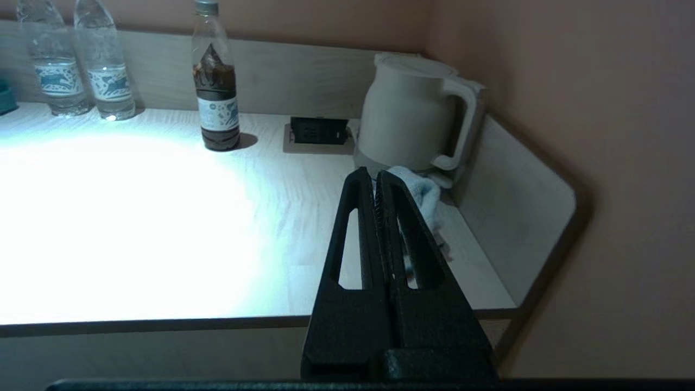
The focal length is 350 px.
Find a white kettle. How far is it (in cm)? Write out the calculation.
Position in the image: (406, 123)
Edges: (362, 108), (474, 135)
Apparent size = √((474 - 362)² + (135 - 108)²) = 115 px
Physical size ≈ 17.3 cm
Depth = focal length · physical size / apparent size = 350 · 17.3 / 115 = 52.7 cm
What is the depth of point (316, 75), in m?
0.725
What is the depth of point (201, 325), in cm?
34.5
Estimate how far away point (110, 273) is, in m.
0.373
